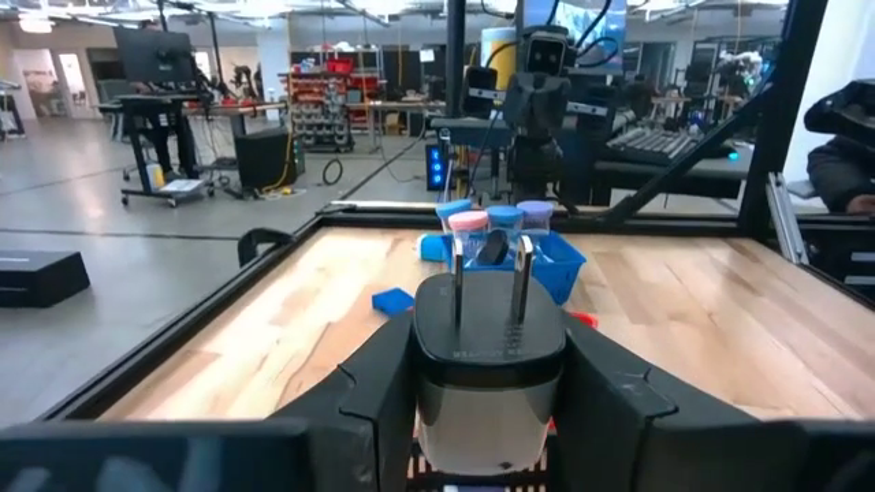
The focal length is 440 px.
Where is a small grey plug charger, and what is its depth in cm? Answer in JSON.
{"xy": [488, 340], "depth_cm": 8.4}
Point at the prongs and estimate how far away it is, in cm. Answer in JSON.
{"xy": [521, 282], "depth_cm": 9.4}
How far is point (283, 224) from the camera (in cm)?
347.2
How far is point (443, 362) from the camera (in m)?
0.079
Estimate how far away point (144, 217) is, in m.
3.654
